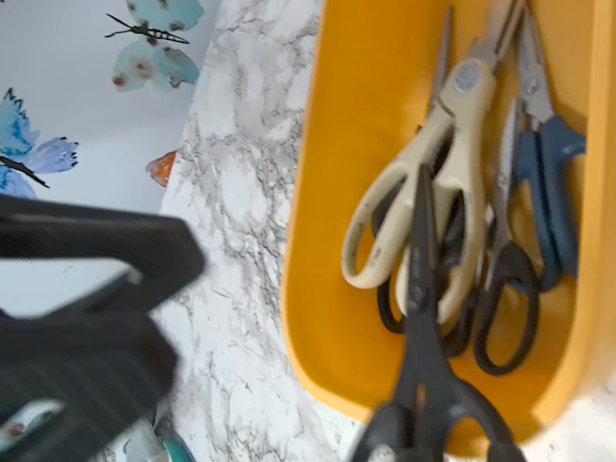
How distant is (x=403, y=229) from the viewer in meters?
0.191

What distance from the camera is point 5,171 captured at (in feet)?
2.155

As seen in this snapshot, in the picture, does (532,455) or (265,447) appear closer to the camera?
(532,455)

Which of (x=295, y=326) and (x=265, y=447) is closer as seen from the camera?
(x=295, y=326)

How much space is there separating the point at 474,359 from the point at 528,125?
10.0cm

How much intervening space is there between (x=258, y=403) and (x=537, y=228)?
268 mm

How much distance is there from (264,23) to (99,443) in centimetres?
45.5

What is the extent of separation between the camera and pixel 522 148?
189 millimetres

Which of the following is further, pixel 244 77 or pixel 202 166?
pixel 202 166

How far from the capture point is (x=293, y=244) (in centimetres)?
22.9

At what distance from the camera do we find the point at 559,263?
17.1 centimetres

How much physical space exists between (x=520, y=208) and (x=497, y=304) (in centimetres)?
4.1

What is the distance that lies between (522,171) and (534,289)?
4.9 cm

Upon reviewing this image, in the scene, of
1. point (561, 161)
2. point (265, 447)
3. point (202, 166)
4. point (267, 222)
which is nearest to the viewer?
point (561, 161)

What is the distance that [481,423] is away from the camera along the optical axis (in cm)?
10.7

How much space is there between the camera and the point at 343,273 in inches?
9.09

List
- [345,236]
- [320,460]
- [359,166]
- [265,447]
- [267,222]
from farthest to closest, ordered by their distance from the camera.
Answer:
1. [267,222]
2. [265,447]
3. [320,460]
4. [359,166]
5. [345,236]

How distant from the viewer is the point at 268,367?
37.7 cm

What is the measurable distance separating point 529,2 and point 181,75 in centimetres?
55.3

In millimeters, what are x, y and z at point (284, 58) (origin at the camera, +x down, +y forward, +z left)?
(-146, 442, 16)

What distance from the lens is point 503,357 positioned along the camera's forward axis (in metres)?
0.187

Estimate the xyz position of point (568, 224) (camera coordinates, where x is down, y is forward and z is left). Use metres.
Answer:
(-0.002, 0.169, -0.105)

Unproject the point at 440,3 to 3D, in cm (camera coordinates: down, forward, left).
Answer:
(-12.4, 25.9, -7.7)
